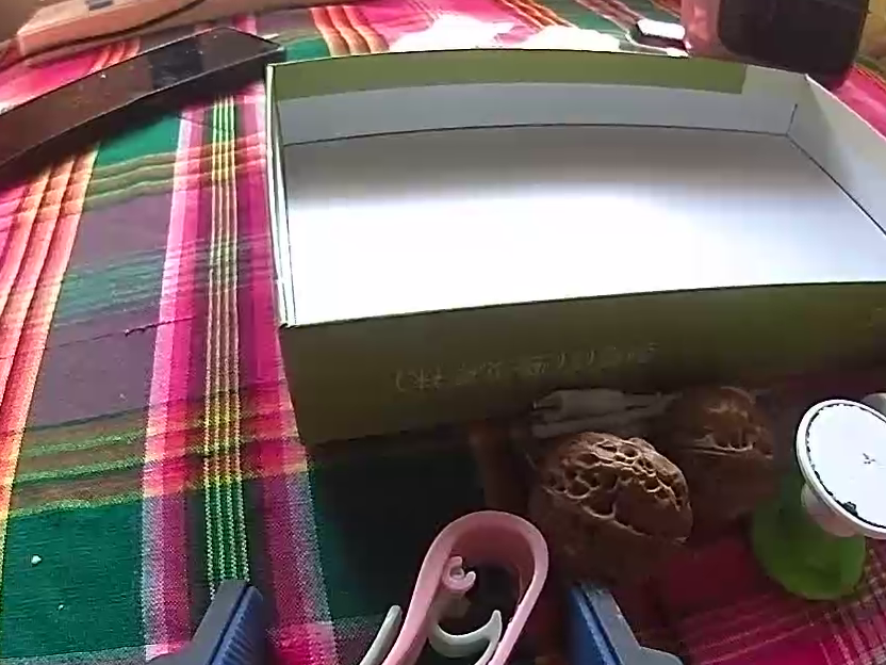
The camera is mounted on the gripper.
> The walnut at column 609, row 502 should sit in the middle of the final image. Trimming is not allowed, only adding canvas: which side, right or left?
right
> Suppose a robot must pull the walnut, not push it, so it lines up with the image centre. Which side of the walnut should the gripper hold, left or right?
left
